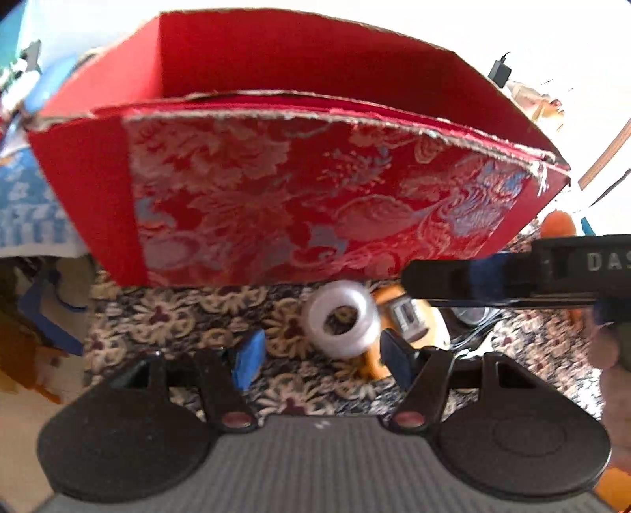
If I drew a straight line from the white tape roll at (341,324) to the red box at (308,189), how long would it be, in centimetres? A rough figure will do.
9 cm
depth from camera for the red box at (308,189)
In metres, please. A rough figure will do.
0.12 m
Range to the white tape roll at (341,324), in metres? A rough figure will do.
0.17 m
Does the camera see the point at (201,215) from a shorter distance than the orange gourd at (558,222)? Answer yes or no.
yes
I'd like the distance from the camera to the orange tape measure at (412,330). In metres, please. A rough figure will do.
0.17 m
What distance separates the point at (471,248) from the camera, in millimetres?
191 mm
